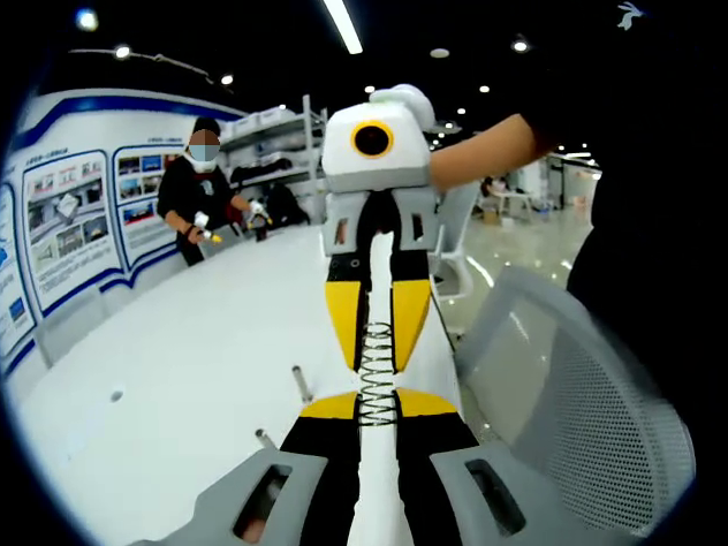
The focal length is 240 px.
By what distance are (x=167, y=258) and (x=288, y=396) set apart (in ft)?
7.96

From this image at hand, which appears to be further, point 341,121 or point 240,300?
point 240,300

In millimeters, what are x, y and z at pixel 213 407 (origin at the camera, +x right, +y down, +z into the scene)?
(-221, 194, 268)

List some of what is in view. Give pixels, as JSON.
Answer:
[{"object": "grey mesh chair", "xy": [570, 400]}, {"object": "spring", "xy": [374, 363]}]

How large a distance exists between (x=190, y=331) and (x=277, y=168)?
2.10 metres

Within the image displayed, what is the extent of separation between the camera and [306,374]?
33.8cm

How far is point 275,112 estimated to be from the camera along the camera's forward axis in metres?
2.03

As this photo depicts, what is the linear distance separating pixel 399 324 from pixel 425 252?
0.05 metres

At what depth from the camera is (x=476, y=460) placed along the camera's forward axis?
0.05m

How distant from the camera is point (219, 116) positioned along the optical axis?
7.567 ft

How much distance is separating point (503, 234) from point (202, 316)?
4108 millimetres

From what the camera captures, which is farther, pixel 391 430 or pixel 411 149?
pixel 391 430

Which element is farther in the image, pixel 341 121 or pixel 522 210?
pixel 522 210

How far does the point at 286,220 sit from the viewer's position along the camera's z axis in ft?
7.23

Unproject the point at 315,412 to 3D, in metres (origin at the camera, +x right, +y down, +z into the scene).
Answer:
(-0.019, 0.053, 0.081)

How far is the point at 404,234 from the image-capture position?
0.15 metres

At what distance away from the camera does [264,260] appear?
977mm

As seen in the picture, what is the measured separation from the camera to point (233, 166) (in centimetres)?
274.7
